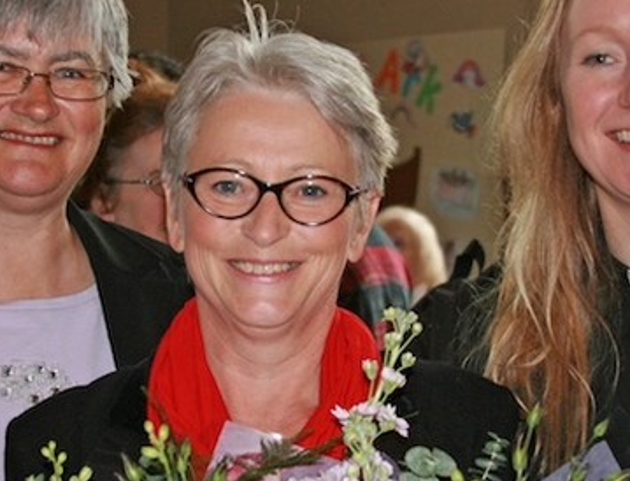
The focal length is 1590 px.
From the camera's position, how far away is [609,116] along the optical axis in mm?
2287

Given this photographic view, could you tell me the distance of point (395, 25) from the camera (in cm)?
856

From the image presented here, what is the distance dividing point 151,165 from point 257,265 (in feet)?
5.14

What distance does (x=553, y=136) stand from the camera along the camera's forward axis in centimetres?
252

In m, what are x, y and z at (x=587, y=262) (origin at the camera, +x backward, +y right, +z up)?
(-2.41, 0.41, -0.03)

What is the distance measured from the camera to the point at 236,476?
59.0 inches

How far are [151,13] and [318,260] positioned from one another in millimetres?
7621

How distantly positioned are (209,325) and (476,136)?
6.04m

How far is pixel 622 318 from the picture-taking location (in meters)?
2.29

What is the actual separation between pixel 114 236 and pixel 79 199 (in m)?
0.99

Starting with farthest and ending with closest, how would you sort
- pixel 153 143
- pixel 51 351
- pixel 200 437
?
pixel 153 143 > pixel 51 351 > pixel 200 437

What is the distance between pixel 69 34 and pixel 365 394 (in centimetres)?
79

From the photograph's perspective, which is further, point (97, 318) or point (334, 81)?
point (97, 318)

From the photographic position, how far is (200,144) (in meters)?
2.21

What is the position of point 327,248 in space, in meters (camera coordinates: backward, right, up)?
(-2.17, 0.02, -0.01)

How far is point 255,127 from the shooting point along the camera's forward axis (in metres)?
2.17

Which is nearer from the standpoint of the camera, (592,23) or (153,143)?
(592,23)

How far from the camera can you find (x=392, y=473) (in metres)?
1.48

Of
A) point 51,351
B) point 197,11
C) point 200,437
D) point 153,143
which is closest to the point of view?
point 200,437

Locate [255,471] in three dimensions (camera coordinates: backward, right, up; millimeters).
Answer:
(-1437, -54, -209)

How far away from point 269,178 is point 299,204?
2.1 inches

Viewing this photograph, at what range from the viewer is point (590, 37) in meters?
2.33
